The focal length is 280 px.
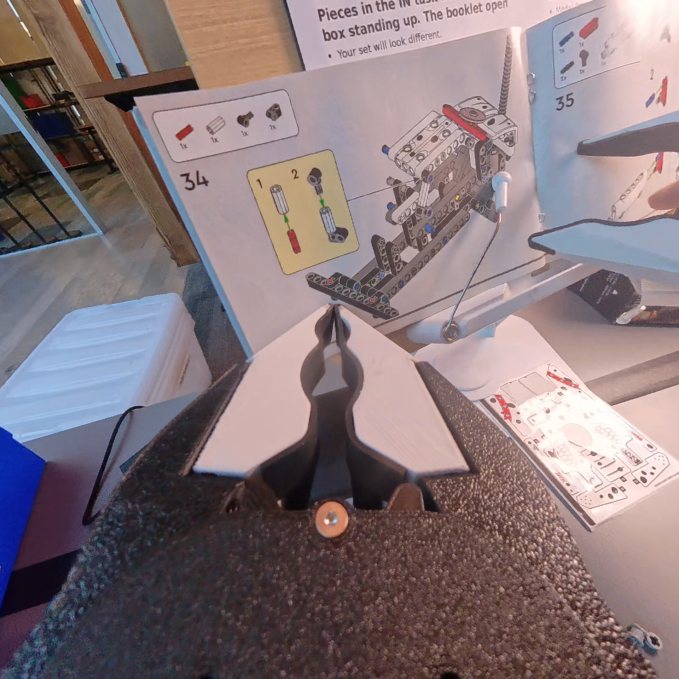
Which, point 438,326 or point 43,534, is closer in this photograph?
point 438,326

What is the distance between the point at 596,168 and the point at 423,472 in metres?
0.209

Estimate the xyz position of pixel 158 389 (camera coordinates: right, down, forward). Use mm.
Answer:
(-515, 143, 811)

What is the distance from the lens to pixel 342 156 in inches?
5.37

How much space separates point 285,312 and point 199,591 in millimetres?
118

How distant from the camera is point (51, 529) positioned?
27.4 centimetres

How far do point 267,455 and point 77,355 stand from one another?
111.2 centimetres

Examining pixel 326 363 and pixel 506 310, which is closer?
pixel 506 310

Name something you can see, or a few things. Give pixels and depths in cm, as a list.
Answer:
- sticker sheet [573, 441]: 26.1 cm
- open booklet [227, 227]: 13.3 cm
- counter [624, 569]: 19.9 cm

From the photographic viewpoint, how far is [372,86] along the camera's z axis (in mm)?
132

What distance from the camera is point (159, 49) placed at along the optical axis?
2.354 meters

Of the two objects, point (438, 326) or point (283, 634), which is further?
point (438, 326)

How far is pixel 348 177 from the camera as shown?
0.458ft

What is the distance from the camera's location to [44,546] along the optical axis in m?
0.264

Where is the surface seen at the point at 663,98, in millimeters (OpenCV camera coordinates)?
(194, -145, 171)

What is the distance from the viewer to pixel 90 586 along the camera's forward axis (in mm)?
47

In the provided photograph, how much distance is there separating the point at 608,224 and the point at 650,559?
0.783ft

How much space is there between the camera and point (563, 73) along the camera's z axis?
0.493 feet
